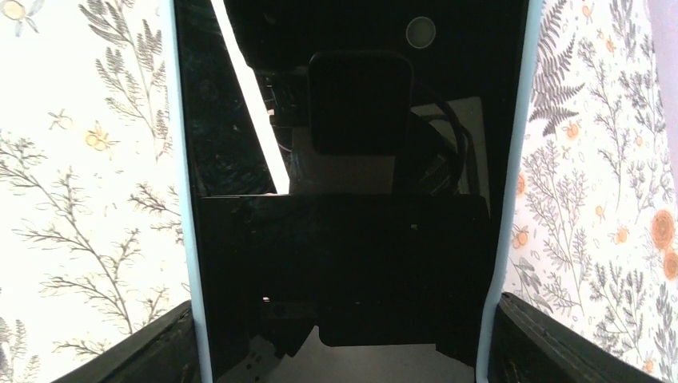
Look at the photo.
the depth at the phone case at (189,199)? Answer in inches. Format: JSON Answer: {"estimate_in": 2.9}
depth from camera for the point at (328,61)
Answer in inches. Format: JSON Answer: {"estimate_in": 2.7}
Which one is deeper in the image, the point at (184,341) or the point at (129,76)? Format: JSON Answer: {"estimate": "point at (129,76)"}
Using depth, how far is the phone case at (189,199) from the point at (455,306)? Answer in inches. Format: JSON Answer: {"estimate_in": 2.6}
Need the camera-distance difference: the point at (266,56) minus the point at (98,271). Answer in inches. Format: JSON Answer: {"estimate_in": -3.8}
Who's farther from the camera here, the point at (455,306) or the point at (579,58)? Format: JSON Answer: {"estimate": "point at (579,58)"}
